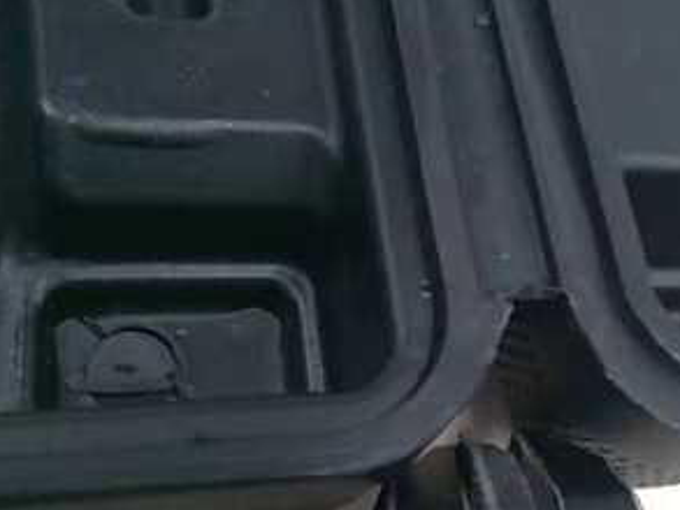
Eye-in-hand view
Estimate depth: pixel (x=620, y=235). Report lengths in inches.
3.3 in
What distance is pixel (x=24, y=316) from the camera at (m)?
0.095 m
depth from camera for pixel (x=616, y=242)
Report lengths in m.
0.084 m
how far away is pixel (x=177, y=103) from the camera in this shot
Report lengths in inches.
3.9 in
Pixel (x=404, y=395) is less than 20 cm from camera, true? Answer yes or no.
yes
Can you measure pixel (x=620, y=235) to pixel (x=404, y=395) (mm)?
26 mm
